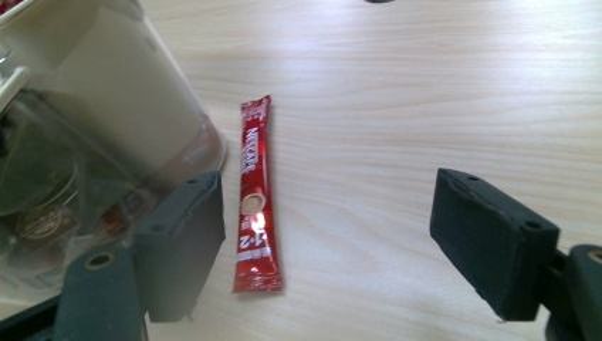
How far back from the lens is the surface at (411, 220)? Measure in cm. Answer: It's roughly 16.7 cm from the lens.
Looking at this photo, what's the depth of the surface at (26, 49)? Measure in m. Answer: 0.110 m.
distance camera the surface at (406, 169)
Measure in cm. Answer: 18.6 cm or so.
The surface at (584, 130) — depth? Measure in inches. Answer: Roughly 6.7 in.
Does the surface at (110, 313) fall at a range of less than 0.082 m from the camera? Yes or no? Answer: yes
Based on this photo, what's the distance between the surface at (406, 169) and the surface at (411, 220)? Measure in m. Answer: They're about 0.034 m apart.
